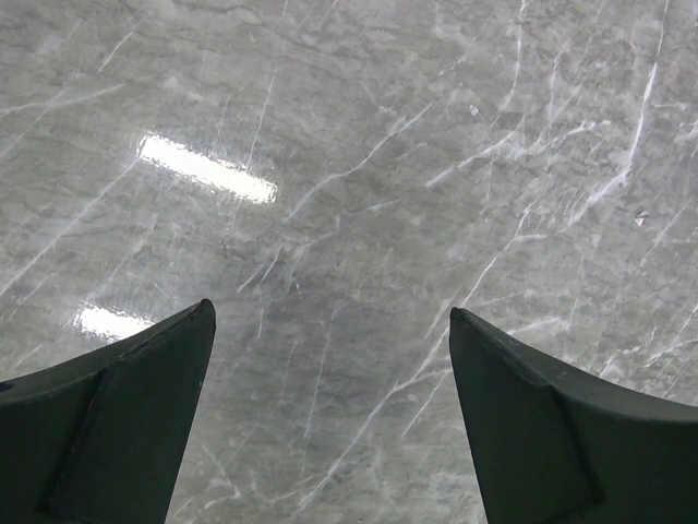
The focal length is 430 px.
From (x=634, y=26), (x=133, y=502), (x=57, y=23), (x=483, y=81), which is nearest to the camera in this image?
(x=133, y=502)

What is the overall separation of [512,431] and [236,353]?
21.9cm

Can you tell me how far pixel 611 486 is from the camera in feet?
0.197

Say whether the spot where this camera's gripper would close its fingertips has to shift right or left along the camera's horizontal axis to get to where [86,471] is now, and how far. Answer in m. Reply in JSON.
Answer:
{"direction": "left", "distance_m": 0.042}

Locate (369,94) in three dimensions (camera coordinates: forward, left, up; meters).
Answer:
(0.289, -0.015, 0.116)

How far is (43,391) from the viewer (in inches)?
2.88

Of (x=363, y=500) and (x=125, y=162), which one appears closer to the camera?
(x=125, y=162)

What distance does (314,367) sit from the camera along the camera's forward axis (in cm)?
29.5

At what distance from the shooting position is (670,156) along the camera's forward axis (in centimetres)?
35.8

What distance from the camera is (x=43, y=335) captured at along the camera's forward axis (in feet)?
0.827

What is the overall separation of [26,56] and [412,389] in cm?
32.0

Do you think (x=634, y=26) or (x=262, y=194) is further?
(x=634, y=26)

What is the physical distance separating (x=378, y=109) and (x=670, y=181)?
0.870 ft

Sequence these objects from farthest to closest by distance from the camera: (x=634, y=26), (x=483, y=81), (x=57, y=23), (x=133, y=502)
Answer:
(x=634, y=26)
(x=483, y=81)
(x=57, y=23)
(x=133, y=502)

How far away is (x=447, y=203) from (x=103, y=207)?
0.745 ft

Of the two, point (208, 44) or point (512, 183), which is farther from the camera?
point (512, 183)

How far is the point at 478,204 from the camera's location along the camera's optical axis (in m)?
0.316

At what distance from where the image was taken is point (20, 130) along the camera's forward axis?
9.48 inches

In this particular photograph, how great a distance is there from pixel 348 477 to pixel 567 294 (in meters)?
0.223

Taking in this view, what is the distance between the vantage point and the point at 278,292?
0.285 metres

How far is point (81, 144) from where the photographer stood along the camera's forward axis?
0.249 m

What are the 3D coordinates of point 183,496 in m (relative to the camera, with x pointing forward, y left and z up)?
(0.281, 0.109, -0.153)

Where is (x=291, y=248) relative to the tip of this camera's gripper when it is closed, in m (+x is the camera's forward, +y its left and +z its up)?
(0.136, 0.031, 0.029)

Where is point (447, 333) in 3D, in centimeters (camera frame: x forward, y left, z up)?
(31.9, -7.5, -5.1)

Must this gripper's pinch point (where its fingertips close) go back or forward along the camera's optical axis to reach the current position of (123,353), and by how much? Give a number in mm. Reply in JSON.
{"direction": "back", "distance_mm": 52}

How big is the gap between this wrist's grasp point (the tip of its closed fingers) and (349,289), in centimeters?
14.8

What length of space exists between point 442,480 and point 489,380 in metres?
0.263
